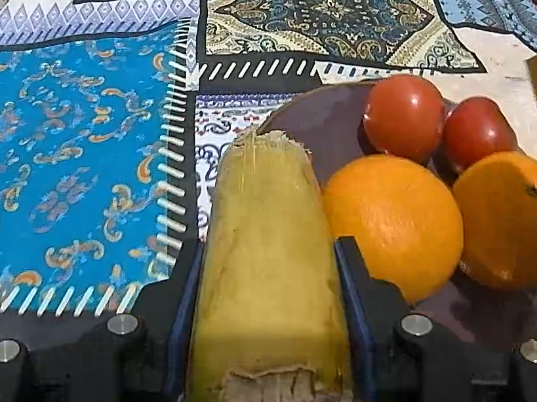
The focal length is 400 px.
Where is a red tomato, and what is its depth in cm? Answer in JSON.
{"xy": [407, 106], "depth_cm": 20.0}
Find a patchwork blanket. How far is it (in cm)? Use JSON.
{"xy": [28, 135], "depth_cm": 21.9}
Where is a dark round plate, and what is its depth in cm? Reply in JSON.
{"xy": [323, 118], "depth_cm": 21.9}
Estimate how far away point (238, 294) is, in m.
0.085
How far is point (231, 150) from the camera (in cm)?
14.5
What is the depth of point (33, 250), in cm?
16.9
